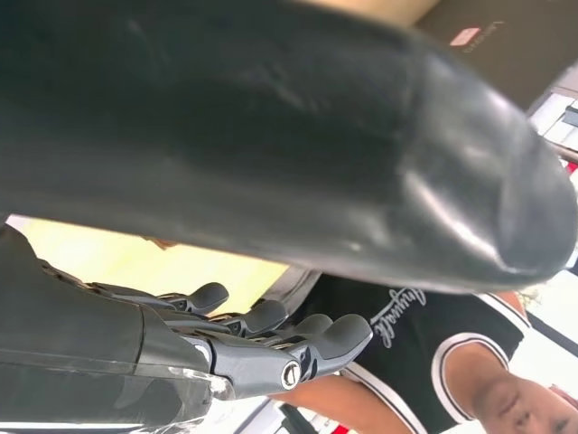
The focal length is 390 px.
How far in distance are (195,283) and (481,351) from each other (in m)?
0.667

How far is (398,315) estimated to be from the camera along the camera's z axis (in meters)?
0.919

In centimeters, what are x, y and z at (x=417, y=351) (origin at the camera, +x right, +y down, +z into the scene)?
(28.6, 30.0, 87.7)

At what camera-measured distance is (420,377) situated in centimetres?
86.0

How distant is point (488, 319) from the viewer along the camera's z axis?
2.941ft

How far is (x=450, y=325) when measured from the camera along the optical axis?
890mm

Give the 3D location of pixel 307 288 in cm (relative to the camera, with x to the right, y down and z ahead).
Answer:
(4.7, 18.9, 102.6)

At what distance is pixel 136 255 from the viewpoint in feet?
1.480

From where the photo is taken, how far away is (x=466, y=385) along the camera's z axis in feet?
2.716

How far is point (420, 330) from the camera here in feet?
2.930

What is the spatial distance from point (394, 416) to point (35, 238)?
0.805 metres

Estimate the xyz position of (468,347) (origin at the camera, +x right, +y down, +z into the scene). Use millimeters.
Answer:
(394, 288, 870)

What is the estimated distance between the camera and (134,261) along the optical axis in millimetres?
454

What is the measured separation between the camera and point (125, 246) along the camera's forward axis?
43.3 centimetres
